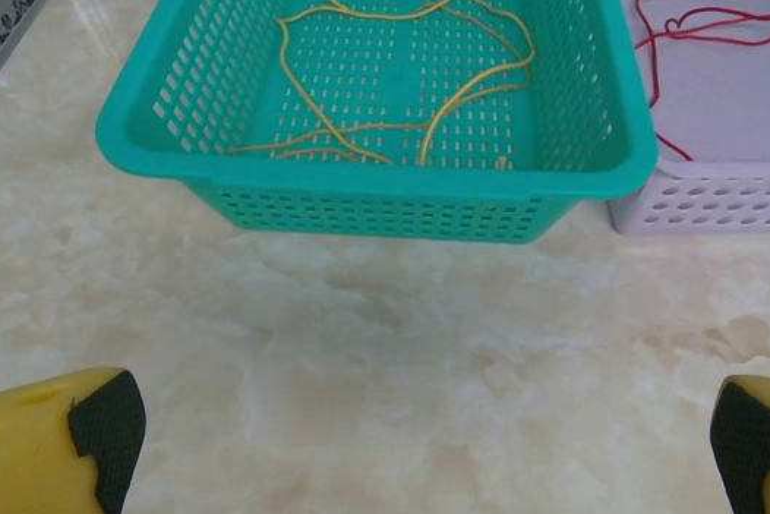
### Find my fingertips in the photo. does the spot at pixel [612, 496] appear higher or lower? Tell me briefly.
In the photo, the spot at pixel [612, 496] appears lower than the fingertips.

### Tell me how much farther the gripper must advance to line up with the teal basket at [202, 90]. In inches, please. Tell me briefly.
About 10.3 inches.

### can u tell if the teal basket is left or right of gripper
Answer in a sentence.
It's left for the teal basket.

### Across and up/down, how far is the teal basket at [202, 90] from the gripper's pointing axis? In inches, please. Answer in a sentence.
It's 5.2 inches to the left and 0.9 inches down in the gripper's frame.

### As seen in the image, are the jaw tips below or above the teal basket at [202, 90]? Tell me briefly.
In the image, the jaw tips are below the teal basket at [202, 90].

